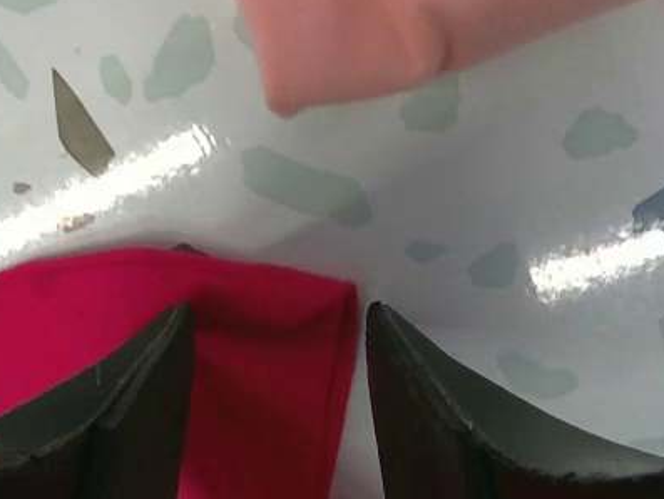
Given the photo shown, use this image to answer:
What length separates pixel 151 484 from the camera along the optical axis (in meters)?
0.10

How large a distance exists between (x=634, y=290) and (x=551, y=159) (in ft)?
0.11

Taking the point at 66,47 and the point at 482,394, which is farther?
the point at 66,47

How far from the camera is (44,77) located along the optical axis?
15.3 centimetres

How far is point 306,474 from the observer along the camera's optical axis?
0.17 metres

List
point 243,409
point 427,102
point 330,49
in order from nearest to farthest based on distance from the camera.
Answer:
point 330,49 < point 427,102 < point 243,409

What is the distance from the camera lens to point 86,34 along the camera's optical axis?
148 millimetres

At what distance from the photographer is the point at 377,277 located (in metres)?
0.15

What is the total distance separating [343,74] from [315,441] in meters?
0.09

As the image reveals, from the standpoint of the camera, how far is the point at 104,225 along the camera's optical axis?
0.531 ft

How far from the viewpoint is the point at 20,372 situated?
17.7 centimetres

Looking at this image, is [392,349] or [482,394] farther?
[392,349]

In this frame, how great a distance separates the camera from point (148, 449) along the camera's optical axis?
9.7 cm

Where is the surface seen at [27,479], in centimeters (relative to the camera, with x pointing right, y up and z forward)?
(-2.6, -1.9, 5.3)

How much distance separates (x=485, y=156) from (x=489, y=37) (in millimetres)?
31

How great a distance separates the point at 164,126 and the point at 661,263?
0.372ft

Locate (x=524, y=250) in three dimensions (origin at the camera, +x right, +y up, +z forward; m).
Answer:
(0.042, 0.000, 0.147)

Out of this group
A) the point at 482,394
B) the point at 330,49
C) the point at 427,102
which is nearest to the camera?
the point at 482,394

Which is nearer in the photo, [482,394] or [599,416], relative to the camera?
[482,394]

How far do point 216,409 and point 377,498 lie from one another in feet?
0.16

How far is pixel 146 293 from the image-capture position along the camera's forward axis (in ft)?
0.52

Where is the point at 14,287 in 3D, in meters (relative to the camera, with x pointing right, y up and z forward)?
(-0.085, -0.010, 0.170)

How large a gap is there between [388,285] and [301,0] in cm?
6.8
